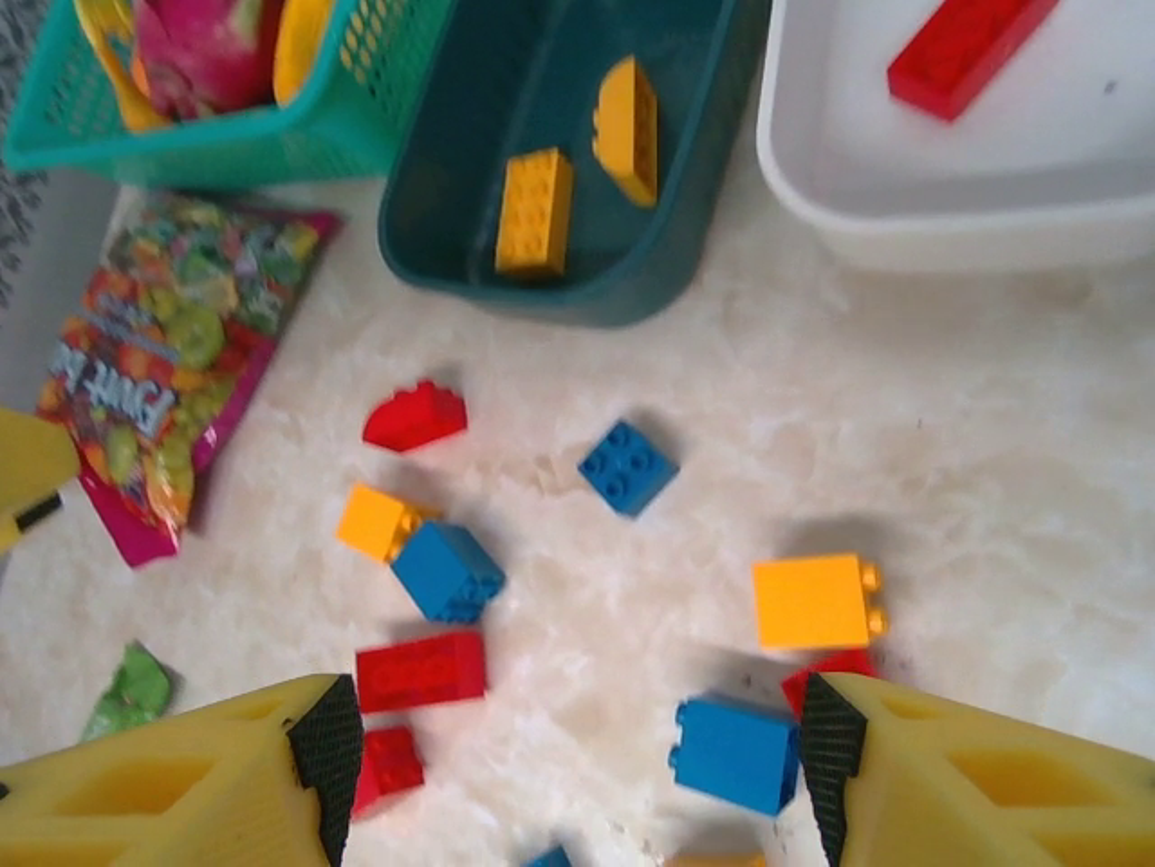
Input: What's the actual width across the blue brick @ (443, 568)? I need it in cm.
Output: Close to 5.1 centimeters.
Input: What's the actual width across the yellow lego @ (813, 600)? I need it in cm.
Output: Close to 4.0 centimeters.
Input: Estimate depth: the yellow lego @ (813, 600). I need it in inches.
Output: The depth is 10.0 inches.
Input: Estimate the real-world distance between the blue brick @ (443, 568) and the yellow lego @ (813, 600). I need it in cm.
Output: roughly 16.8 centimeters
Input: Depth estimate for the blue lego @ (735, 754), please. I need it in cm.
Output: Its depth is about 25.4 centimeters.
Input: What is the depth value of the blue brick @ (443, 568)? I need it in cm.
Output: It's roughly 33.3 centimeters from the lens.
